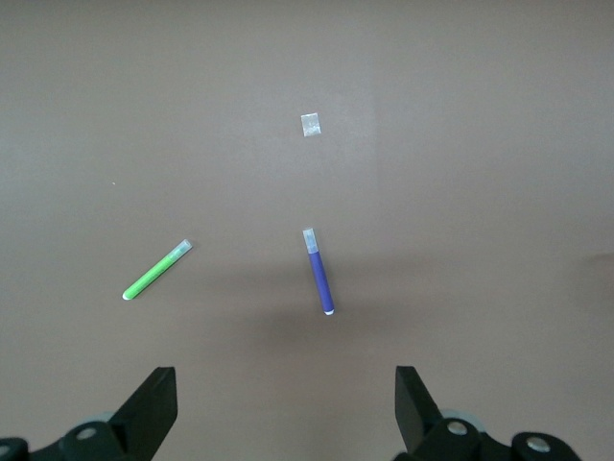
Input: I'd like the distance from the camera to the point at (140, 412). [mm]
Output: 118mm
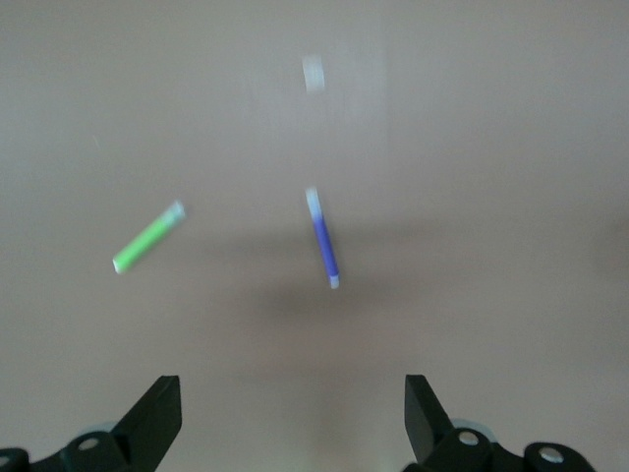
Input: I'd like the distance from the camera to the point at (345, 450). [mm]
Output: 608mm
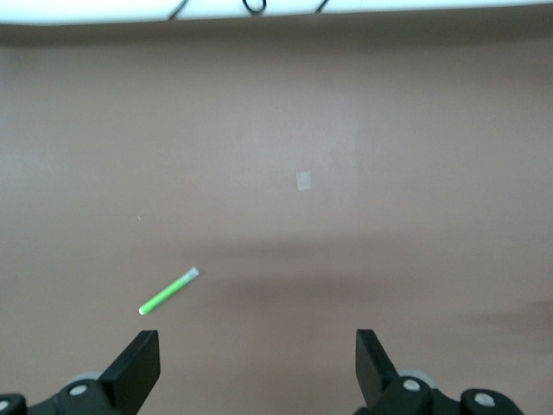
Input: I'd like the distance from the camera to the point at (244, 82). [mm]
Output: 571mm
